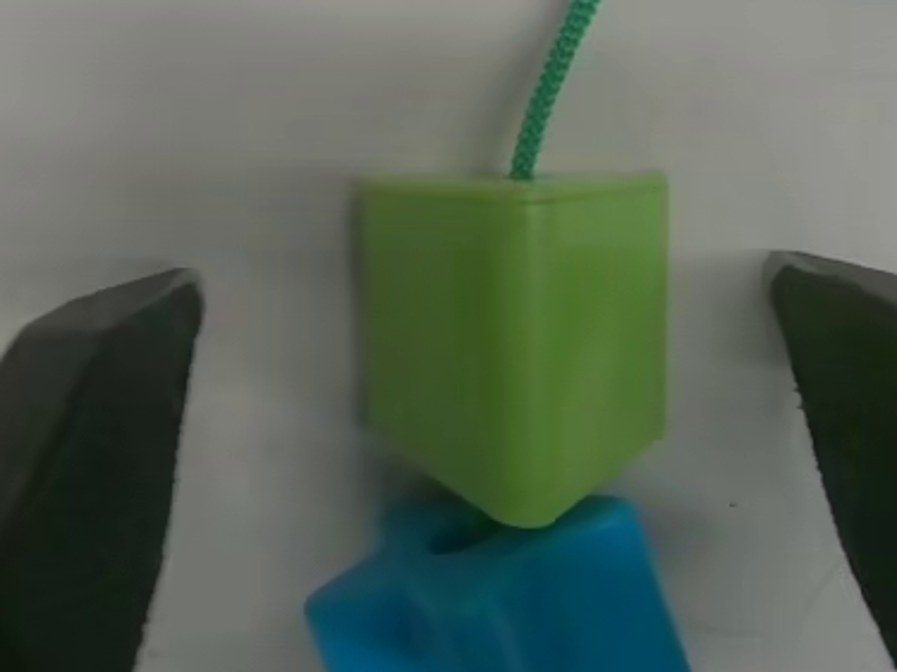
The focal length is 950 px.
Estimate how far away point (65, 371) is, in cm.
7.1
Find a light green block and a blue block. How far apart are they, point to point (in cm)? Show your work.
Light green block: at (520, 340), depth ≈ 8.1 cm
Blue block: at (522, 644), depth ≈ 8.4 cm
Offset across the image ≈ 2.7 cm
Depth offset = 8.4 − 8.1 = 0.3 cm
Distance = √(offset across the image² + depth offset²) = √(2.7² + 0.3²) = 2.7 cm
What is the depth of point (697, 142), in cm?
9.9
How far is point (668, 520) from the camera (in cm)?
10.4
